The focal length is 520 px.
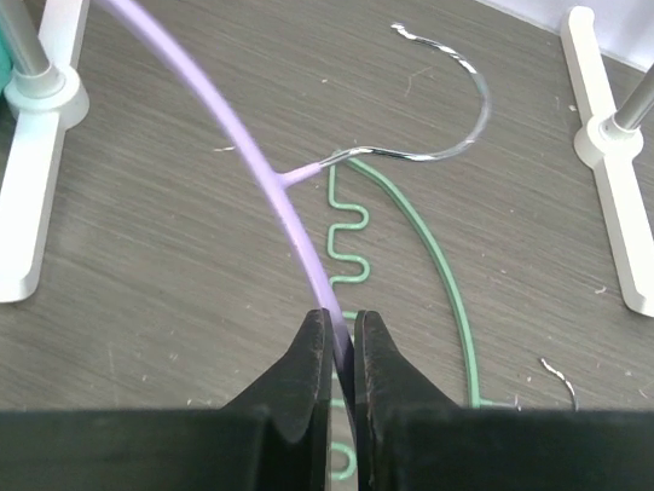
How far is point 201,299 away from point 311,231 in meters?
0.101

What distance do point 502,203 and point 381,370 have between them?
1.304 feet

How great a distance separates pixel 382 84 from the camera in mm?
510

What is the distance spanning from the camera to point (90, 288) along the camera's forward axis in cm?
38.0

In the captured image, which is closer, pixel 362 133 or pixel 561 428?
pixel 561 428

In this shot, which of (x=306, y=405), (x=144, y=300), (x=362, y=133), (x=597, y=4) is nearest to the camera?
(x=306, y=405)

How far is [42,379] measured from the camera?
0.347 m

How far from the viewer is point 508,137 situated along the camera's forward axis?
1.636 ft

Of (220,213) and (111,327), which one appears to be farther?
(220,213)

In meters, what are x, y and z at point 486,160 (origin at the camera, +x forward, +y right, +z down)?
(0.481, 0.149, -0.079)

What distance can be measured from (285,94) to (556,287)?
294 millimetres

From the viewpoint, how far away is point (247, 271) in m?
0.400

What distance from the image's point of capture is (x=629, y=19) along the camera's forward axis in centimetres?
57.0

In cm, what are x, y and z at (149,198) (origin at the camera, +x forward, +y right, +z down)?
(41.9, -13.9, -3.6)

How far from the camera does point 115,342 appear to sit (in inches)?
14.33

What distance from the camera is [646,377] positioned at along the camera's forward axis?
39.8cm

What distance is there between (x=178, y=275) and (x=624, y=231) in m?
0.375
